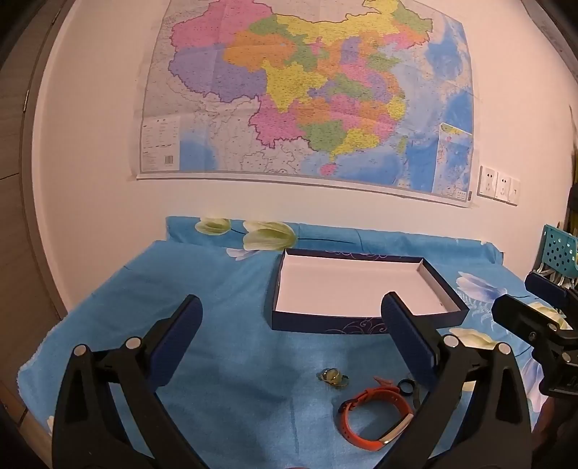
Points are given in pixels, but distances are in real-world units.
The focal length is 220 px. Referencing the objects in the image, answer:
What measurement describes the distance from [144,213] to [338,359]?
0.586 meters

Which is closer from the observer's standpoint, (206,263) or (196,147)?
(206,263)

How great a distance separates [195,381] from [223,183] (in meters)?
0.421

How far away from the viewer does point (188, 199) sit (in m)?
0.506

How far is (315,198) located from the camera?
497 mm

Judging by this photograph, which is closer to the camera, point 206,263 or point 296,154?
point 206,263

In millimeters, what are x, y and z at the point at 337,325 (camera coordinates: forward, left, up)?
(246, -56, -111)

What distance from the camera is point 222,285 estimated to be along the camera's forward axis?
33.4 centimetres

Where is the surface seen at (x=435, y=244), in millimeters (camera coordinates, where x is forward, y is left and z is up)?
(500, -382, -32)

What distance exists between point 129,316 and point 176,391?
0.135 meters

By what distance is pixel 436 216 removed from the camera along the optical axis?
498 mm

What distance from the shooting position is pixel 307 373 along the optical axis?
199 millimetres

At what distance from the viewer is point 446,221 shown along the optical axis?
0.500m

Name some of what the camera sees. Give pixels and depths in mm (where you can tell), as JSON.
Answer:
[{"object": "small dark ring", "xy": [406, 387]}, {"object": "small green ring", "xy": [332, 377]}, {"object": "dark blue box", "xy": [365, 322], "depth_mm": 244}, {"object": "teal perforated basket", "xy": [562, 249]}, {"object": "orange wristband", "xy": [376, 419]}]

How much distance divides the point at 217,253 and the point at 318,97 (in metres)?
0.395

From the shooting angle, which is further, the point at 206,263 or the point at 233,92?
the point at 233,92

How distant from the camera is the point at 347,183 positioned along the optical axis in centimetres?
48.3

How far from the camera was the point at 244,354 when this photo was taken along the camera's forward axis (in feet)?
0.705
